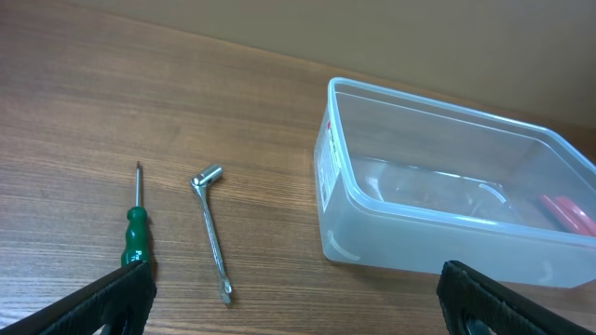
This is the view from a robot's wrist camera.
If the camera panned left, would the screwdriver at (135,252)'s distance from the centre of the view grow? Answer: no
Scanning upward from the bottom edge of the image, which of the metal wrench at (209,175) or the screwdriver at (135,252) do you hit first? Answer: the screwdriver
If objects in the photo were listed from top to bottom, which of the metal wrench at (209,175) or the screwdriver at (135,252) would come later? Answer: the screwdriver
